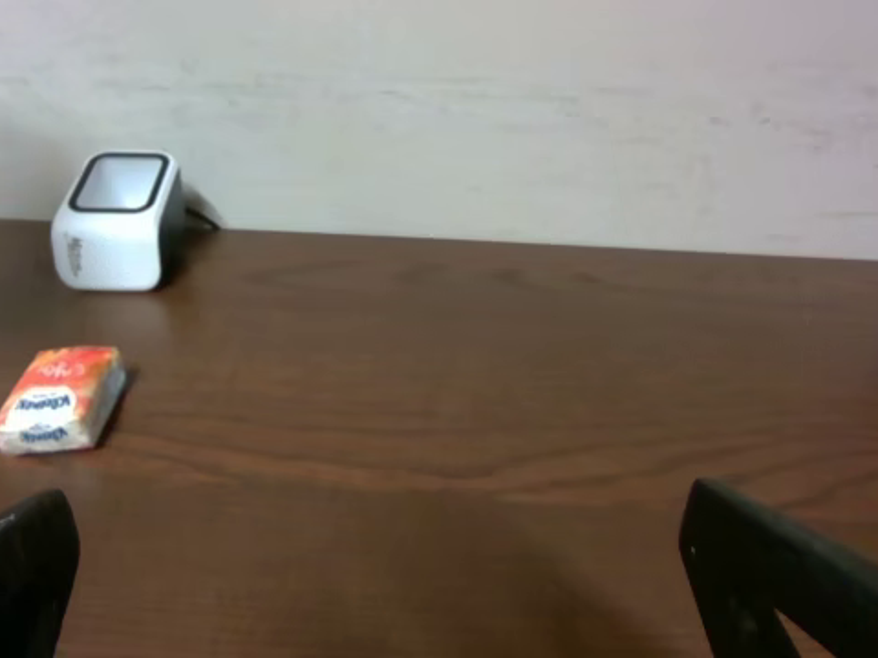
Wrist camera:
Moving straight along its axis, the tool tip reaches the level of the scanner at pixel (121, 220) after 0.393 m.
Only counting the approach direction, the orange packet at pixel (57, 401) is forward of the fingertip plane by 0.205 m.
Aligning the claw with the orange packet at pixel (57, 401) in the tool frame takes 0.173 m left and 0.101 m down.
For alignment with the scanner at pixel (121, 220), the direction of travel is left.
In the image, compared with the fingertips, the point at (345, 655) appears lower.
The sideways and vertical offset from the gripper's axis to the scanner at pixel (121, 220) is 0.201 m left and 0.048 m down.
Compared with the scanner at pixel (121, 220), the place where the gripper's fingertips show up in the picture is lower.
